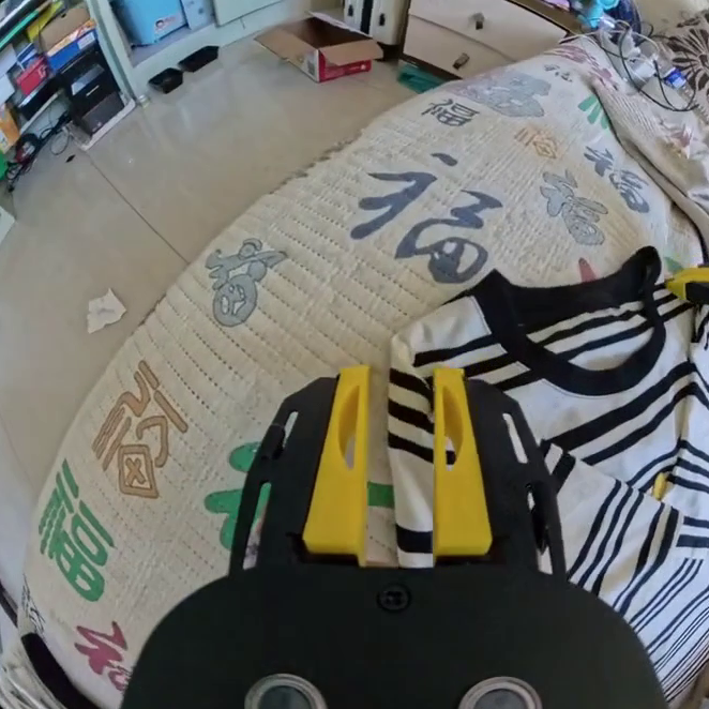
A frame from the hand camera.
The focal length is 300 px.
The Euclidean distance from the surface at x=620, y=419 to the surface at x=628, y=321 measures 0.089 metres.
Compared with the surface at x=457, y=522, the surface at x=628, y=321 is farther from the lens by 0.128 metres.
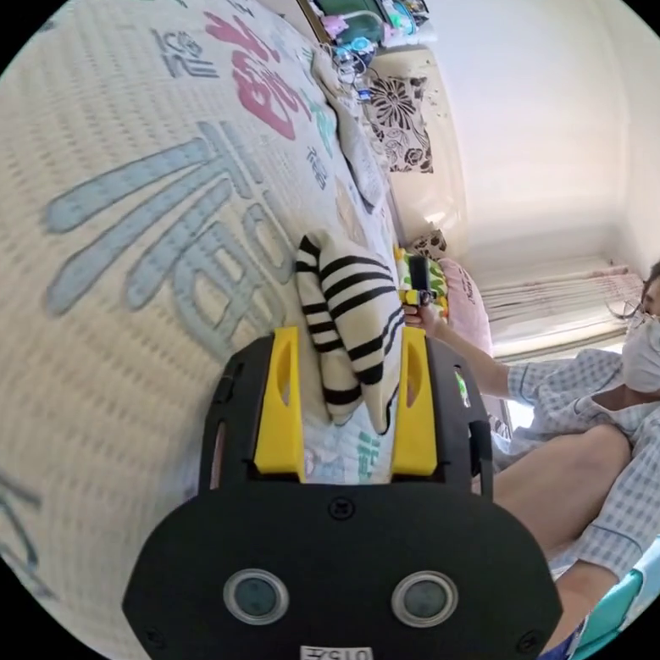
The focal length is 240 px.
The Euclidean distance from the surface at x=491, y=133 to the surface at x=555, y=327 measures 1.614 metres.
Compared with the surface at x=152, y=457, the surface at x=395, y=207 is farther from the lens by 1.635 metres.
